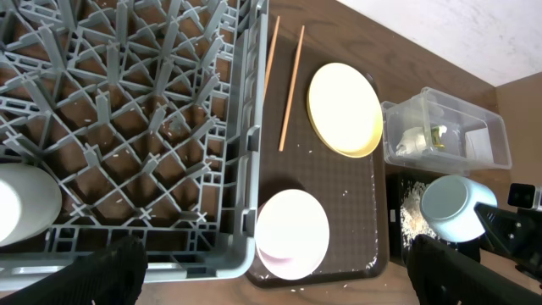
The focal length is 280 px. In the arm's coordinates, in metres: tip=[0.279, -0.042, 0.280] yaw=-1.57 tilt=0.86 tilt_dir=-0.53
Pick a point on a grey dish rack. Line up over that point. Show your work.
Grey dish rack: at (132, 97)
Going straight down, the gripper lands at: (155, 231)
Offset right in the image ≈ -0.045 m
Offset up in the image ≈ 0.164 m
Image right, in the arm's axes = (cos(yaw), sin(yaw)) = (cos(-1.57), sin(-1.57)) = (0.001, -1.000)
Image up, in the arm's axes = (-sin(yaw), cos(yaw)) = (1.000, 0.001)
Move = offset right × image right + offset up × image up = -0.045 × (0.001, -1.000) + 0.164 × (1.000, 0.001) = (0.164, 0.045) m
Goal = tip + move = (0.279, -0.042) + (0.164, 0.045) = (0.443, 0.003) m
Distance to move = √(0.164² + 0.045²) = 0.170 m
Lined up to begin with (within 0.02 m)? 0.170 ≥ 0.02, so no
